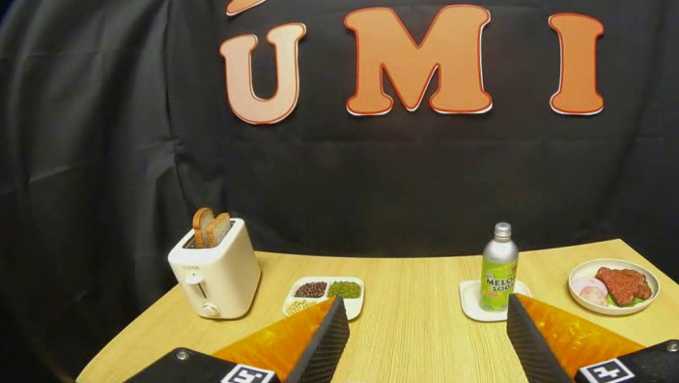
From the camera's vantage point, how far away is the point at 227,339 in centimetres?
50.4

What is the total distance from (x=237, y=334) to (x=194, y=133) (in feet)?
2.41

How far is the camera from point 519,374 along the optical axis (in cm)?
32.3

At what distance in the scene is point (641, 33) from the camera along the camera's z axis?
439 mm

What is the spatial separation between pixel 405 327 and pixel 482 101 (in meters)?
0.59

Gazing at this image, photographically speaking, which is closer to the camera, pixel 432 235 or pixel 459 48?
pixel 459 48

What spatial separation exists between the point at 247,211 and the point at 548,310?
0.99 metres

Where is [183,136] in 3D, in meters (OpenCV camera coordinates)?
(-0.550, -0.195, 0.978)

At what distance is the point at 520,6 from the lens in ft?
1.79

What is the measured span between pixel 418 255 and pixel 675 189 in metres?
0.83

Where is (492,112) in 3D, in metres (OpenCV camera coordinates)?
(0.354, -0.215, 0.664)

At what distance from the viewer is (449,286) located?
591mm

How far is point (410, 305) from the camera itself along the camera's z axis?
559 millimetres

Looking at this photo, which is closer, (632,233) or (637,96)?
(637,96)

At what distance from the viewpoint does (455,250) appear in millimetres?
808

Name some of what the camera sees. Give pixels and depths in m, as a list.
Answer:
- light wooden table [418, 333]: 0.477 m

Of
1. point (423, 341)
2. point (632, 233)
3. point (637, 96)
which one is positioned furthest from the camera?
point (632, 233)

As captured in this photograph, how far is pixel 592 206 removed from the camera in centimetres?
64.5
